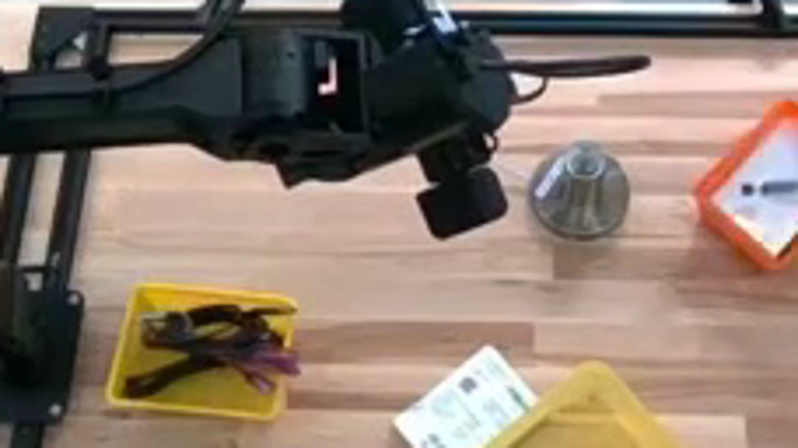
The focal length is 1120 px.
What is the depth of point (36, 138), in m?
0.643
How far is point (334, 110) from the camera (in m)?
0.695
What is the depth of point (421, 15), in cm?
78.4
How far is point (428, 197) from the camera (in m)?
0.804
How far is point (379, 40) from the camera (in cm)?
79.1
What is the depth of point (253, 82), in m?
0.640
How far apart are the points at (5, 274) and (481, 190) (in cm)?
41.2
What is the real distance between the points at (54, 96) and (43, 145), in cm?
3.2
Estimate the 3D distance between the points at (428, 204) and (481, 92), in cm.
15.9
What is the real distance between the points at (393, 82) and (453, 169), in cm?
15.9
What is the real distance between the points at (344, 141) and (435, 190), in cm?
16.1
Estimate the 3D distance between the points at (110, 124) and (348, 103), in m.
0.136
